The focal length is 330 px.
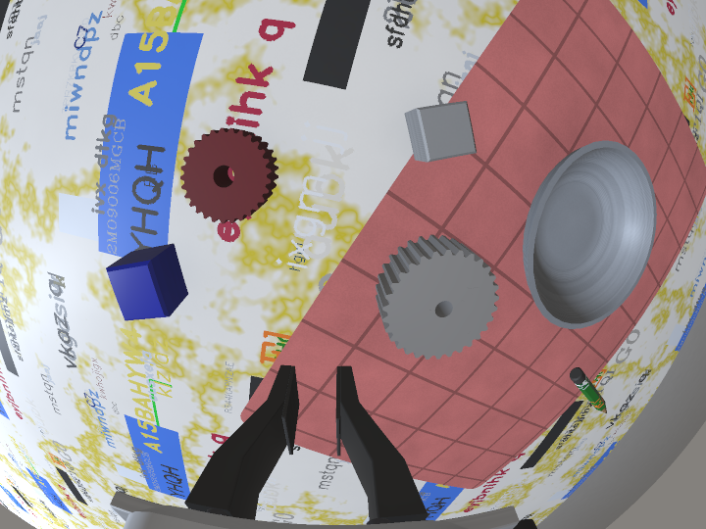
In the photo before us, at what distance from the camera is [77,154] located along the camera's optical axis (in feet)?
0.375

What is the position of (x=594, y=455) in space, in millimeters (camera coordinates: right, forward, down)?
(262, 242, 206)

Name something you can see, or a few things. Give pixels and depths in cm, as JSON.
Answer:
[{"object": "bowl", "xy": [589, 234], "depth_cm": 14.4}, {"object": "pencil", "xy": [587, 389], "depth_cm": 18.1}, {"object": "cube", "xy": [440, 131], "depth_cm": 10.8}, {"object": "gear", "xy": [430, 288], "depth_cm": 12.7}, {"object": "block", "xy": [148, 282], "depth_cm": 11.4}]

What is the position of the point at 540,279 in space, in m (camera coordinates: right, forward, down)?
(0.093, 0.143, 0.007)

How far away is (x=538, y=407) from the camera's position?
0.193m

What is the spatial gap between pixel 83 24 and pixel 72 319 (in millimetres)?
167

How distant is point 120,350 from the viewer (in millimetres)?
153

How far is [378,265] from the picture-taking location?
0.146 meters

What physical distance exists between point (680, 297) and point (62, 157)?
1.447 ft

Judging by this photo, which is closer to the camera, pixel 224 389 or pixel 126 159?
pixel 126 159

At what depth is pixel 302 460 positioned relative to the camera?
192 mm

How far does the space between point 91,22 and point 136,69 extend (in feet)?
0.154

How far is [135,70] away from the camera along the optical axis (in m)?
0.105

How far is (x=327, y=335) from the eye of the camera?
15.7cm

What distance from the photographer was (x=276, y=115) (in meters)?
0.120

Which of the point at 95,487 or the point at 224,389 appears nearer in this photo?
the point at 224,389

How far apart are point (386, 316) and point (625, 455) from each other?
9.183 ft
